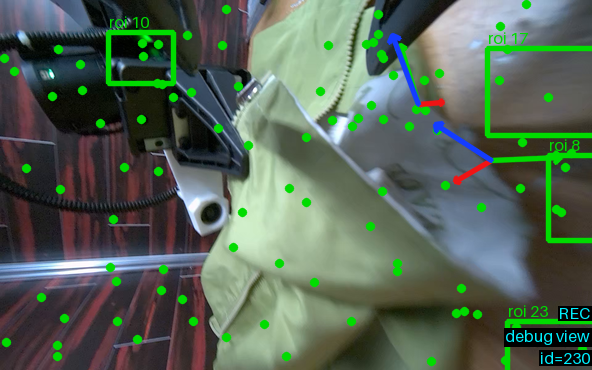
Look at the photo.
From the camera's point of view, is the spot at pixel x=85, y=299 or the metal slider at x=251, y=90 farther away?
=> spot at pixel x=85, y=299
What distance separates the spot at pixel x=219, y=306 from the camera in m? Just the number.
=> 0.304
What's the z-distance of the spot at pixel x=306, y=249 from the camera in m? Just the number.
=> 0.080
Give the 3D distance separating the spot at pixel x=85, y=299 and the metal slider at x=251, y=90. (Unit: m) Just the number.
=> 0.765
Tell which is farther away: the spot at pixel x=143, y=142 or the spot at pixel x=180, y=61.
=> spot at pixel x=143, y=142
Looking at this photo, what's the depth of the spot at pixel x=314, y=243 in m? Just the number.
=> 0.078
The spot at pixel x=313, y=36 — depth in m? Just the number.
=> 0.216
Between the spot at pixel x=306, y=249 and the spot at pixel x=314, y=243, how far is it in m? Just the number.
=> 0.004
